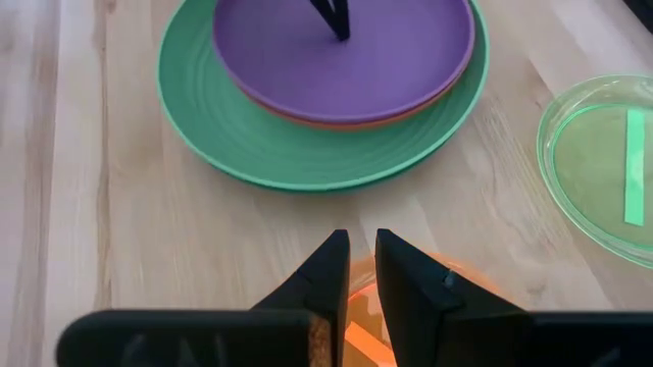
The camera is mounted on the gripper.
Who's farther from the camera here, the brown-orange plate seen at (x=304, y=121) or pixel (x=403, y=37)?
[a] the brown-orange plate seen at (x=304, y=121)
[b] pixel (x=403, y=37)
[b]
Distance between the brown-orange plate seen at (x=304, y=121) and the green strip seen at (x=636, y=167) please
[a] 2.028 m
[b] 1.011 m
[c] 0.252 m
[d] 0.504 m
[c]
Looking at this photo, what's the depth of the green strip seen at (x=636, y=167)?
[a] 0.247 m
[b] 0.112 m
[a]
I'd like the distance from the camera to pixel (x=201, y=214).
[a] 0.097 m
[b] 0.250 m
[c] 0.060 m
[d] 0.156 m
[b]
